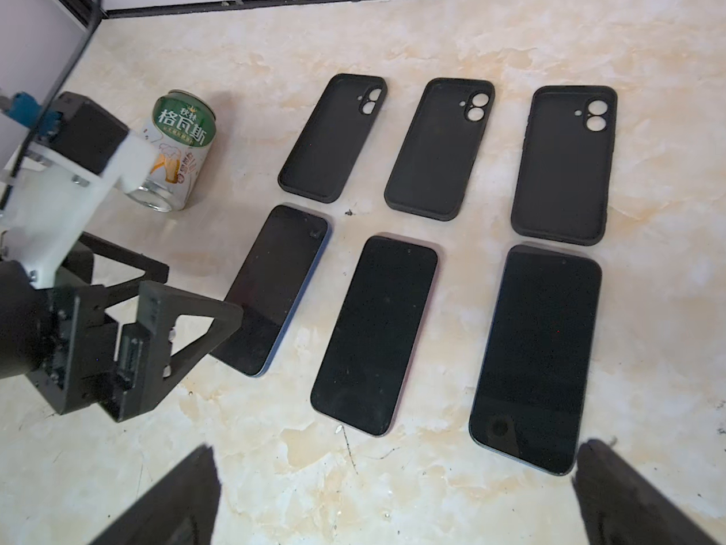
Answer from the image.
depth at the spot at pixel (371, 450) = 30.1 centimetres.
the spot at pixel (633, 368) z-depth = 26.4 centimetres.
the spot at pixel (656, 389) distance to camera = 25.5 centimetres.
the spot at pixel (0, 184)-the spot at pixel (699, 475) closer to camera = The spot at pixel (699, 475).
spatial distance the spot at pixel (633, 368) to the spot at pixel (542, 249) = 10.1 centimetres.
range to the spot at pixel (542, 249) = 30.1 centimetres.
the spot at pixel (311, 135) depth estimate = 42.4 centimetres.
